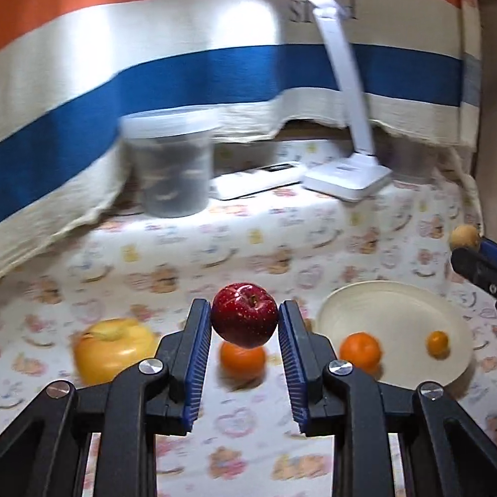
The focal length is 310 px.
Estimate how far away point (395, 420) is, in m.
0.062
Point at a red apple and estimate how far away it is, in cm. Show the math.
Position in the image: (243, 311)
Edges: (231, 342), (257, 285)
Span in pixels = sqrt((257 - 231)^2 + (342 - 285)^2) = 63 px
Real span ≈ 2.5 cm
Distance from the camera = focal length * real span / span in pixels = 310 * 2.5 / 63 = 12.3 cm
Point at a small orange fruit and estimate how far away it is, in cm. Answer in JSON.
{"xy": [437, 341], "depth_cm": 27.7}
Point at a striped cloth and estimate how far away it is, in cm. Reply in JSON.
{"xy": [6, 165], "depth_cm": 20.9}
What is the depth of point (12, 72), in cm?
18.4
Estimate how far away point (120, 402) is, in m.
0.063
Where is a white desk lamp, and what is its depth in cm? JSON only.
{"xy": [353, 177], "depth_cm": 36.5}
